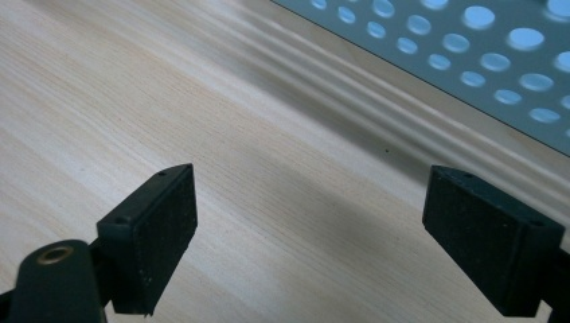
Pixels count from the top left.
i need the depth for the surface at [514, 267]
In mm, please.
64 millimeters.

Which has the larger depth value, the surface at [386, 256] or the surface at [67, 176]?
The surface at [67, 176].

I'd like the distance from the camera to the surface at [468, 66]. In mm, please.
115 millimeters.

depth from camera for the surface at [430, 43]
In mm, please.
116 millimeters.

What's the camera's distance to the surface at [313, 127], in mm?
149 millimeters.

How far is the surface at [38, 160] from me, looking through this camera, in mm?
163 millimeters.

